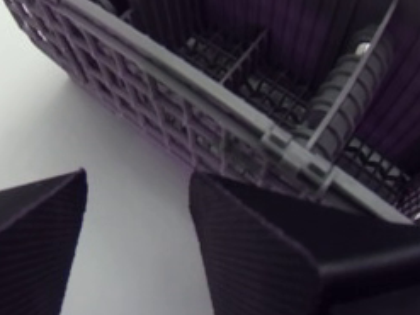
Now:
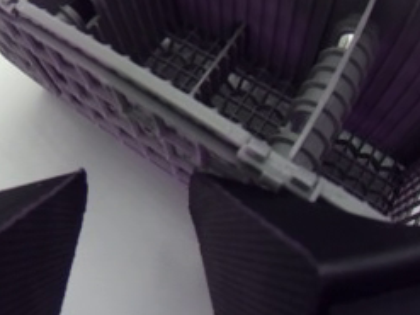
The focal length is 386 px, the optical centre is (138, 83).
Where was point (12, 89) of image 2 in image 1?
[35, 80]
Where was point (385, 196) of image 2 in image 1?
[395, 192]
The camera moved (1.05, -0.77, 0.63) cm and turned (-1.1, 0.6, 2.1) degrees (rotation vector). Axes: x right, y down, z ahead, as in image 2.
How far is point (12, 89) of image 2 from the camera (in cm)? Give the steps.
Match in image 1: (35, 80)
Lens distortion: too large to triangulate
Estimated depth ~ 25.1 cm
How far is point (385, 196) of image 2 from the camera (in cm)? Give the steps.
Match in image 1: (395, 192)
Lens distortion: too large to triangulate
Estimated depth ~ 15.6 cm
